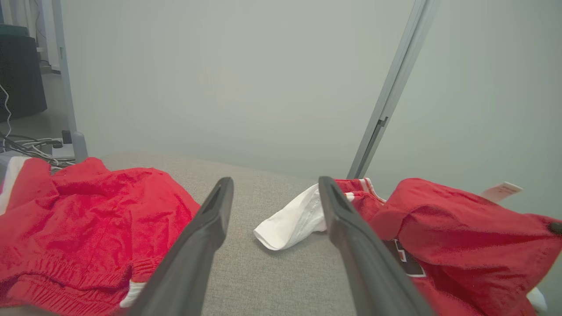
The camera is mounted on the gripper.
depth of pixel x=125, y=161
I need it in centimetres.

about 39.5 centimetres

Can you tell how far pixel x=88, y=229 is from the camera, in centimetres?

about 21.6 centimetres

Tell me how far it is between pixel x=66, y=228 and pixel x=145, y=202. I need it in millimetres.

about 72 millimetres

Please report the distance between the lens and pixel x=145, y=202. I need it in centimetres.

about 24.5 centimetres

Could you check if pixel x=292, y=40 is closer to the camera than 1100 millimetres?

yes

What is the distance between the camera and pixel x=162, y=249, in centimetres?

about 20.4 centimetres

